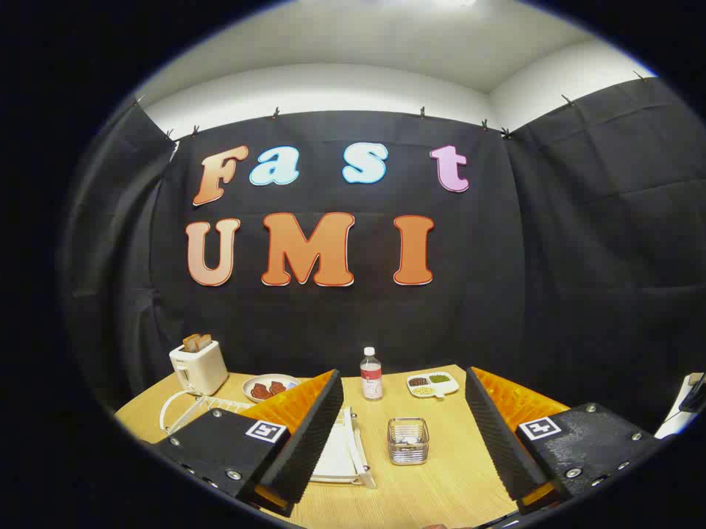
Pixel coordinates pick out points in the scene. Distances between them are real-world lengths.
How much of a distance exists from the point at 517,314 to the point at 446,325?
0.314 meters

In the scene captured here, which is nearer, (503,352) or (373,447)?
(373,447)

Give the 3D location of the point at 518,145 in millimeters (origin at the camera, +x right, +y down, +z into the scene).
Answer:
(761, -702, 835)

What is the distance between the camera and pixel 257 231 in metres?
0.879

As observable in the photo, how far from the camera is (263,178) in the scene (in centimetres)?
90.0

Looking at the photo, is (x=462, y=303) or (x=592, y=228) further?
(x=462, y=303)

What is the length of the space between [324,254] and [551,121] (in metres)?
1.214

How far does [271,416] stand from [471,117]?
165.3 centimetres

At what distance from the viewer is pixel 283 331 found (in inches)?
33.16

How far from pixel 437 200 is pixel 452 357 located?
74.6cm

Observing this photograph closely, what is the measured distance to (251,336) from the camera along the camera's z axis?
0.837 metres

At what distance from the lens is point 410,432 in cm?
32.4

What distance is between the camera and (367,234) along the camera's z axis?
890mm

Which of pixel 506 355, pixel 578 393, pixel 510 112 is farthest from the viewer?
pixel 510 112

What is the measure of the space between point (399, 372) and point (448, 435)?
48.6cm

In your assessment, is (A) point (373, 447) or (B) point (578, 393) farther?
(B) point (578, 393)

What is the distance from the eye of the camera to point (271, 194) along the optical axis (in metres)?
0.895

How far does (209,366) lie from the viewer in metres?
0.569

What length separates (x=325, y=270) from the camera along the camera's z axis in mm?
872

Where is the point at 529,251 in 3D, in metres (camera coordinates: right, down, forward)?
(0.714, -0.070, 0.792)

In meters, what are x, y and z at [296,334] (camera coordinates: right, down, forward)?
(-0.217, 0.290, 0.842)

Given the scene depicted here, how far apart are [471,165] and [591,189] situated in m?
0.571

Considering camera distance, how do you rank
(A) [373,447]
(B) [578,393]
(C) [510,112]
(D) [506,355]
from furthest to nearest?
(C) [510,112], (D) [506,355], (B) [578,393], (A) [373,447]
